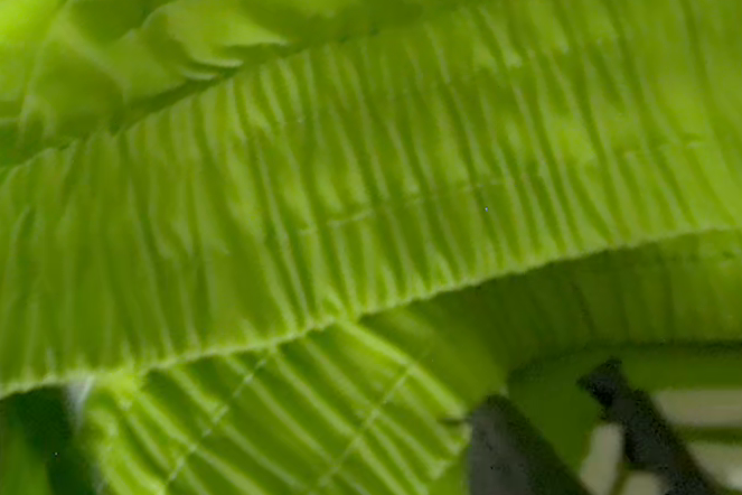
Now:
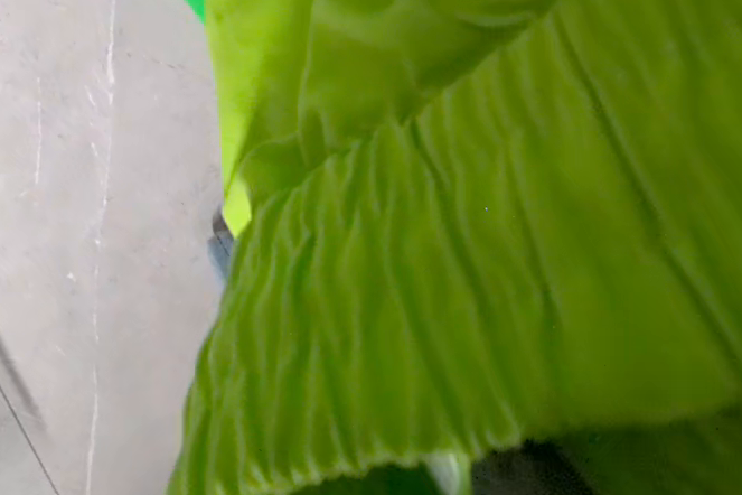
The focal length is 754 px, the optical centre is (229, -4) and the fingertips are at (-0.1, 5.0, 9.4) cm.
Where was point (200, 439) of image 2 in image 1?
out of view
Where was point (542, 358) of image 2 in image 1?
[193, 314]
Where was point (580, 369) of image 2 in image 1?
[216, 321]
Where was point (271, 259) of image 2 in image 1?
out of view
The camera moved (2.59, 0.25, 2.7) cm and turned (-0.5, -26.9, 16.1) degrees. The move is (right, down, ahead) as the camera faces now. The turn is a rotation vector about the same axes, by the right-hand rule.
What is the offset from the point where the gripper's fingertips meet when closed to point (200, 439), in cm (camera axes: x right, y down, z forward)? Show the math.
Same point in image 1: out of view, so can't triangulate
Depth by eye ≈ 9.6 cm
Right of the camera ≈ -0.4 cm
Down from the camera ≈ 5.3 cm
From the fingertips = (right, down, depth) − fingertips = (-0.4, 5.3, 9.6) − (-0.1, 5.0, 9.4) = (-0.3, 0.3, 0.2) cm
Between the fingers? yes
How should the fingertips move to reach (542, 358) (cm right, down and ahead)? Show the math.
Same point in image 1: (193, 314)
Lens distortion: small, but non-square pixels can throw off triangulation
Depth by eye ≈ 7.8 cm
Right of the camera ≈ 3.2 cm
Down from the camera ≈ 3.5 cm
From the fingertips = (right, down, depth) − fingertips = (3.2, 3.5, 7.8) − (-0.1, 5.0, 9.4) = (3.3, -1.5, -1.6) cm
Between the fingers? no
